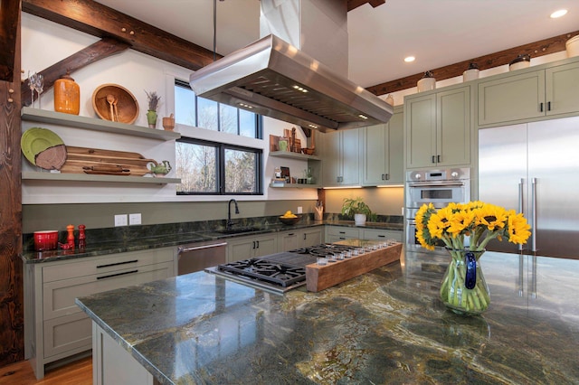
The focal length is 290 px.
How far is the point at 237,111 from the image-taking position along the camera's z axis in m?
3.94

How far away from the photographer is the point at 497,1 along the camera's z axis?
2.51 metres

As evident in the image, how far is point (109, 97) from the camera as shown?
2.73m

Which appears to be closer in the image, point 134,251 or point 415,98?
point 134,251

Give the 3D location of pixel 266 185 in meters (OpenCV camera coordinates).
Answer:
(-0.34, -0.10, 4.28)

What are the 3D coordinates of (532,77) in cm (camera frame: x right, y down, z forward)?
(240, -114, 286)

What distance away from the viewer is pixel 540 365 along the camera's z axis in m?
0.70

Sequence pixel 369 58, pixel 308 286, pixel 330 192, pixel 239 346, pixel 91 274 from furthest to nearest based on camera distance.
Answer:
pixel 330 192 > pixel 369 58 > pixel 91 274 > pixel 308 286 > pixel 239 346

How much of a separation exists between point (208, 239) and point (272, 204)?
159 cm

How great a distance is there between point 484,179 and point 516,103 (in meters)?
0.81

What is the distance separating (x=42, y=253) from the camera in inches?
84.7

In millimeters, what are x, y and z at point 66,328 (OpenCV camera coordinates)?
(-1664, 1016, 2164)

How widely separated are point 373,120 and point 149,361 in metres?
1.77

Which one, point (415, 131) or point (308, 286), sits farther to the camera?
point (415, 131)

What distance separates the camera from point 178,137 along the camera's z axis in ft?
10.2

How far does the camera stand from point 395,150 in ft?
13.5

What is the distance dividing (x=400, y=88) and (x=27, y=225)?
14.8 ft

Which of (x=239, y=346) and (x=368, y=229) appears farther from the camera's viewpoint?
(x=368, y=229)

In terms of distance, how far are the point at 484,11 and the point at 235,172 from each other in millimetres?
3144

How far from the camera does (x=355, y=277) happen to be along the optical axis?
1.43 meters

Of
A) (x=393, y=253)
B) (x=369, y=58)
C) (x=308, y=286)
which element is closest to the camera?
(x=308, y=286)

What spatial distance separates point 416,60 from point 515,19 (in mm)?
1013

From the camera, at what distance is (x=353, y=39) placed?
123 inches
